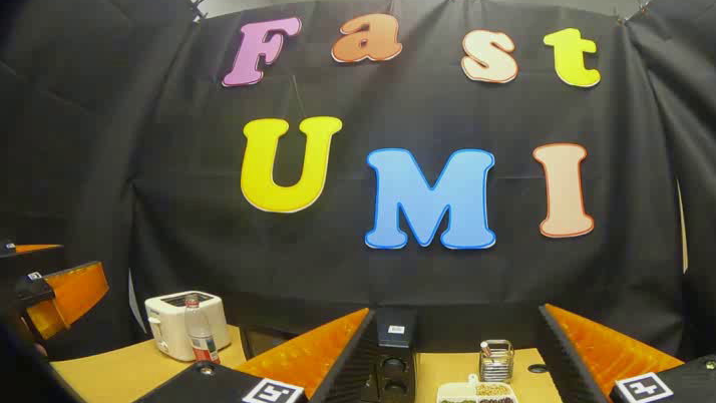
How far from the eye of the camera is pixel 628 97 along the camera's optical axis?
0.68 metres

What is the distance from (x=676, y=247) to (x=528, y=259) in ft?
1.56

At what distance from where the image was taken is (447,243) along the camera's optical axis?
76.8 centimetres

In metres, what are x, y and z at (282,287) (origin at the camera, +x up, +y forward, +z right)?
(-0.275, 0.887, -0.229)

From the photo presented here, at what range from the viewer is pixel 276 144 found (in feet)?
3.15

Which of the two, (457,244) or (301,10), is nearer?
(457,244)

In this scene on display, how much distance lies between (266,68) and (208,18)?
26.50 inches

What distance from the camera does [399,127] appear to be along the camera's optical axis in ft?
2.79

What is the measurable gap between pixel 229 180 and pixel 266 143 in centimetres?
18.4

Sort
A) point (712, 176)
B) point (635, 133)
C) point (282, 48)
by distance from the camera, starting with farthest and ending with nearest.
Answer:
1. point (282, 48)
2. point (635, 133)
3. point (712, 176)

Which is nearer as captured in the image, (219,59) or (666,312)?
(666,312)

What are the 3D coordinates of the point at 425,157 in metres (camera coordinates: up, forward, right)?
(0.129, 0.817, 0.175)

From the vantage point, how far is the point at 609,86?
705 mm

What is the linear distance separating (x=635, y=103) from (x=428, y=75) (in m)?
0.67

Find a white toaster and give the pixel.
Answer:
(175, 327)

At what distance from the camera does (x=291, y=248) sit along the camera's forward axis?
0.90 m

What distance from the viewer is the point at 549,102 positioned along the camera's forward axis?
0.75 meters

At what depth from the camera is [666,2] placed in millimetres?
481

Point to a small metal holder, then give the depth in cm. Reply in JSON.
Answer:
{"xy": [495, 360], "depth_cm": 55.9}
